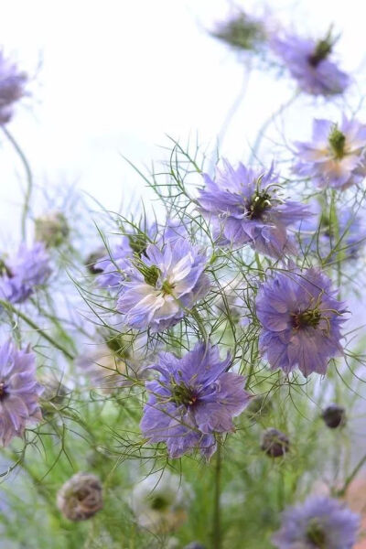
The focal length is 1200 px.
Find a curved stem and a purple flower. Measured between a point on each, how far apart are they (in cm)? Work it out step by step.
Curved stem: pixel (268, 124), depth ≈ 56.6 cm
Purple flower: pixel (192, 401), depth ≈ 40.9 cm
Offset across the image ≈ 12.0 cm
Depth offset = 56.6 - 40.9 = 15.7 cm
Total distance = √(offset across the image² + depth offset²) = √(12.0² + 15.7²) = 19.8 cm
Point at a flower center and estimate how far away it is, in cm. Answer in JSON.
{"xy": [337, 142], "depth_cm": 47.8}
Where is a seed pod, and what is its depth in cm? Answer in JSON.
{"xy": [80, 497], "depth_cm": 46.8}
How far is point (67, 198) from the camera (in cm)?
56.0
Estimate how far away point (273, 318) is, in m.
0.409
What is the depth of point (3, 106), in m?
0.530
